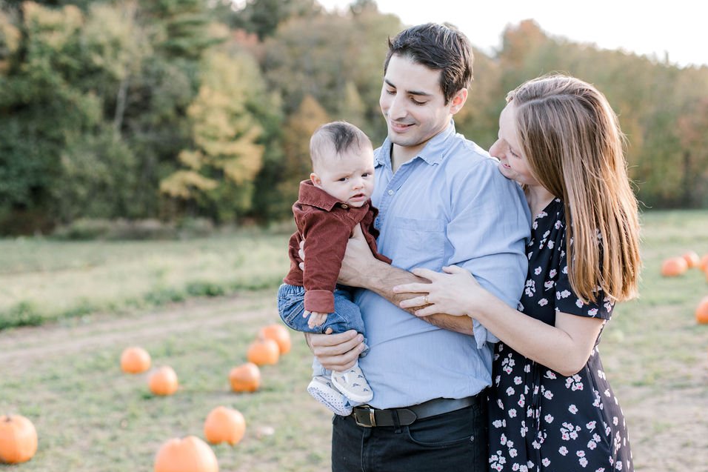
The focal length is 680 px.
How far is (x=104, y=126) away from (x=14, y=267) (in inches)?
749

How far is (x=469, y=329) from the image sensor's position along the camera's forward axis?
232 centimetres

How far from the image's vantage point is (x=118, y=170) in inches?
1408

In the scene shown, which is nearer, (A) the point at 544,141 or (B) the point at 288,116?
(A) the point at 544,141

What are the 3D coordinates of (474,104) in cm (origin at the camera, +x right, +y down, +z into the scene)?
(787, -862, 4472)

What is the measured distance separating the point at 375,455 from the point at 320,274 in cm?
68

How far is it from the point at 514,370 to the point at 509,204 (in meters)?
0.58

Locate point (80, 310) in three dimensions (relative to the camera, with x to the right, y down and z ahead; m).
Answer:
(-4.18, 1.13, 10.43)

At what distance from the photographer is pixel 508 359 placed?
95.4 inches

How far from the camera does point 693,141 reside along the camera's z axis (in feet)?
140

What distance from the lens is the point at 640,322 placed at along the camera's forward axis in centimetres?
806

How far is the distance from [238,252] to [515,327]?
15.3m

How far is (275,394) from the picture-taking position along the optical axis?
6.37 m

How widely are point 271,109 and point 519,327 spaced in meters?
41.0

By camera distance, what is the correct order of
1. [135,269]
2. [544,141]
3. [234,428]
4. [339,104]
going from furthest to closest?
[339,104]
[135,269]
[234,428]
[544,141]

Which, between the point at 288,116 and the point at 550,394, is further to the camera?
the point at 288,116

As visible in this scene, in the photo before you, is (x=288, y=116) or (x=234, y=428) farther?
(x=288, y=116)

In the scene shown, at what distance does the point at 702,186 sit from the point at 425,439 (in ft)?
145

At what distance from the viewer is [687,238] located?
52.8 feet

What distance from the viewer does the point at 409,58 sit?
2.44 m

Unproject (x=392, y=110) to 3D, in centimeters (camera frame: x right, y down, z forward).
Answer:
(14, -46, 250)

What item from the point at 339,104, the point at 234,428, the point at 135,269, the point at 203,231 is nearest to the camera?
the point at 234,428

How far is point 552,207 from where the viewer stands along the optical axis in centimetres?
237
